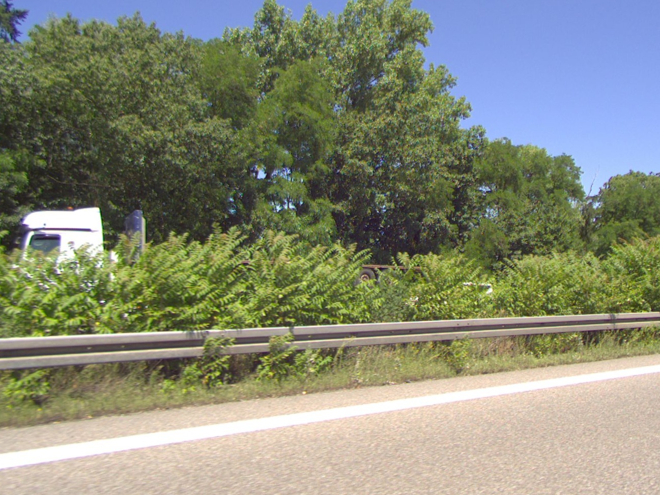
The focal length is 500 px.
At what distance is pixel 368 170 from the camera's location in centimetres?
3412

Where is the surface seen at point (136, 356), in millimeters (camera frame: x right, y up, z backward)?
(-2182, -1184, -5654)

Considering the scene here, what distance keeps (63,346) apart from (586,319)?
29.2ft

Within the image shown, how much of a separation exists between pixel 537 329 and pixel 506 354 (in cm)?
99

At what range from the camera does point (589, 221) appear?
2800 inches

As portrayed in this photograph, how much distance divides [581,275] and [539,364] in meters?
3.45

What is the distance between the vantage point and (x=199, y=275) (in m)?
6.40

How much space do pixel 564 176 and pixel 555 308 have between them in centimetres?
5063

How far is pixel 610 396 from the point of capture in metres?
6.01

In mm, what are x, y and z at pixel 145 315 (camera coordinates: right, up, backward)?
(-2182, -774, -5959)

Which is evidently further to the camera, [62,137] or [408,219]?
[408,219]

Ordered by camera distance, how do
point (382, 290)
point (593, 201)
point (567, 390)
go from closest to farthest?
point (567, 390)
point (382, 290)
point (593, 201)

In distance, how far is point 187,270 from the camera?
615 cm

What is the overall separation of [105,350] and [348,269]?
3492 millimetres

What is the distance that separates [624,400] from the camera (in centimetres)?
575

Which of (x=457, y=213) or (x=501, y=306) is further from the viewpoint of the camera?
(x=457, y=213)

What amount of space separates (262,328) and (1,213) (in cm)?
2788

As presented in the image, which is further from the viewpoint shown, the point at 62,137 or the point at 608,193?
the point at 608,193

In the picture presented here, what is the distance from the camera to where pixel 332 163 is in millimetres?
38387

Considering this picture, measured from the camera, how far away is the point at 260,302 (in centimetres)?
679

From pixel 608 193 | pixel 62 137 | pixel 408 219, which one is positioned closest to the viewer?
pixel 62 137

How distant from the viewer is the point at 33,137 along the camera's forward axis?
92.4 feet

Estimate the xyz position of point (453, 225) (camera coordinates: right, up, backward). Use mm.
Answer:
(10126, 1717, -41052)
